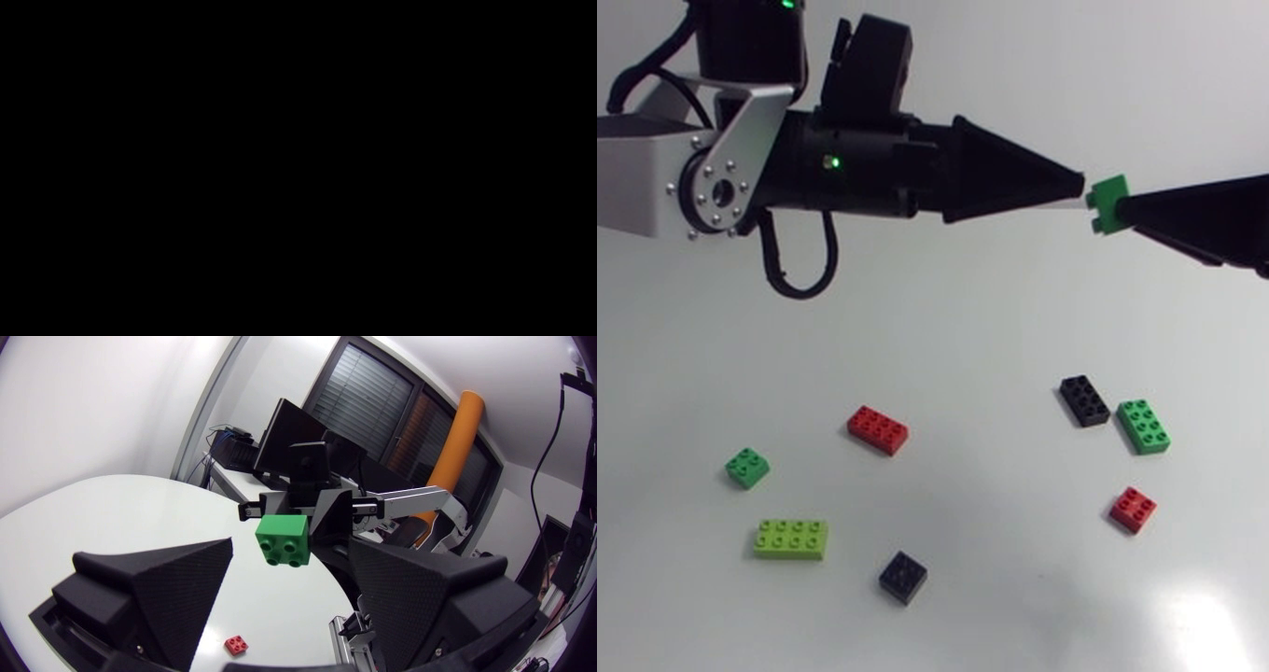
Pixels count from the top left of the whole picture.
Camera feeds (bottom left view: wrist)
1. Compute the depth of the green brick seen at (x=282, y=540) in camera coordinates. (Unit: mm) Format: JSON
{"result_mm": 130}
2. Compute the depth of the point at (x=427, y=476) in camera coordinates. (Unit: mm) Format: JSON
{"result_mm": 2817}
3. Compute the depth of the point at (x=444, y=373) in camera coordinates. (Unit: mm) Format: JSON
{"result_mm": 2010}
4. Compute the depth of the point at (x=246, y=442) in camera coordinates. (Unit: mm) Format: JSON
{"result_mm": 1359}
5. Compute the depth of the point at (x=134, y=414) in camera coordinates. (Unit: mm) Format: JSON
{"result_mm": 632}
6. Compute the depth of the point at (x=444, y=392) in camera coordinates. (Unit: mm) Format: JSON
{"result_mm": 2299}
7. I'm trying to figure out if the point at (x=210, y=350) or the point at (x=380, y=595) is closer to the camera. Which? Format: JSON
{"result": "point at (x=380, y=595)"}
